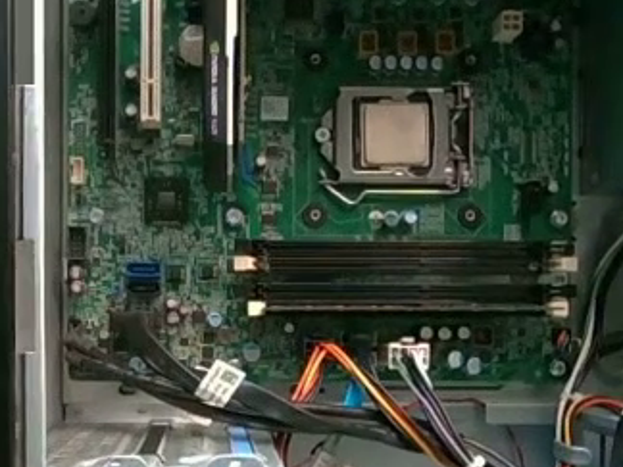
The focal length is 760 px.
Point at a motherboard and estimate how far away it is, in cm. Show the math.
Location: (320, 79)
Edges: (68, 130), (572, 130)
Size in the image = 572 - 68 = 504 px
Physical size ≈ 24.3 cm
Distance = focal length · physical size / size in the image = 760 · 24.3 / 504 = 36.6 cm
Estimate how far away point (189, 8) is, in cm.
35.8
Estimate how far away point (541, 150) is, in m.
0.37
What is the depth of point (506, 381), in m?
0.37
